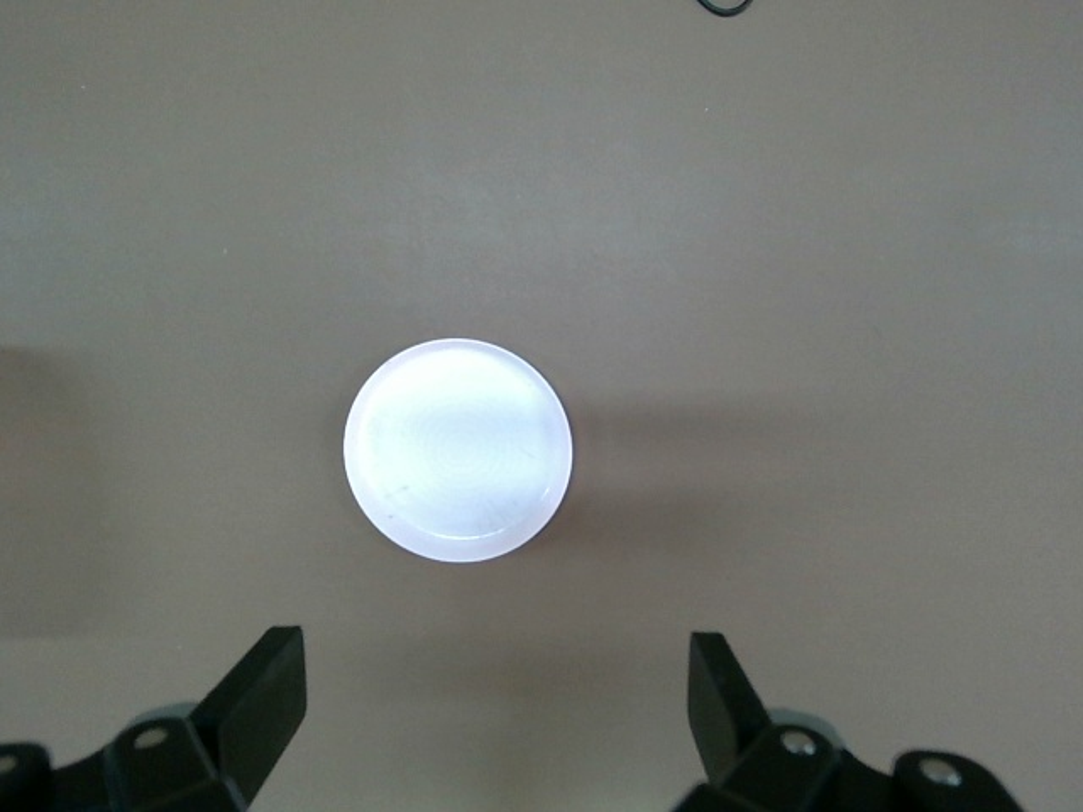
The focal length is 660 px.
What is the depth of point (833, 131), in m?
0.503
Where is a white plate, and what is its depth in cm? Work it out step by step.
Location: (457, 447)
Edges: (344, 449), (571, 449)
Size in the image = 571 − 344 = 227 px
Physical size ≈ 18.4 cm
Depth = focal length × physical size ÷ size in the image = 660 × 18.4 ÷ 227 = 53.5 cm
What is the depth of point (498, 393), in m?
0.535
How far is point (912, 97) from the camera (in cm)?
49.8
